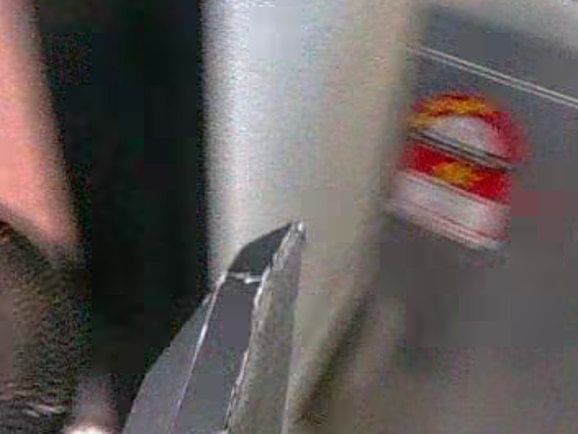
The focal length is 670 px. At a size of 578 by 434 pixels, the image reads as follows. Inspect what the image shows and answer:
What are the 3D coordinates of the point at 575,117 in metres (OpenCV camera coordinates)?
(0.168, -0.058, 0.374)

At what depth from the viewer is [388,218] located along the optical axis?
1.609 ft

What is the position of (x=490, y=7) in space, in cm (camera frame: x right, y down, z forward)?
(11.8, -12.3, 37.5)

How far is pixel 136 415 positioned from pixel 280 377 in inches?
0.87

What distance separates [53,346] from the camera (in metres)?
0.561

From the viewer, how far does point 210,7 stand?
389mm

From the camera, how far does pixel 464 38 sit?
0.388 metres

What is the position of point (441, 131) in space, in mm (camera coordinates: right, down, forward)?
(99, -55, 426)

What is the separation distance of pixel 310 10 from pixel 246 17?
60 millimetres

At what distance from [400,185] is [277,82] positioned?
11.2 cm

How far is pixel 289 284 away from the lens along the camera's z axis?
0.102 metres

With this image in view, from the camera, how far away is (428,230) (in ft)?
1.549

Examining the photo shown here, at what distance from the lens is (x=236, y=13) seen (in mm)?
403

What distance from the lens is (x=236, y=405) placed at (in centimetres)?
7.6

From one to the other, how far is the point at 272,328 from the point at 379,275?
1.471ft

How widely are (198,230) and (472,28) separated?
242mm

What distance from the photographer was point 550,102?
37.7 cm
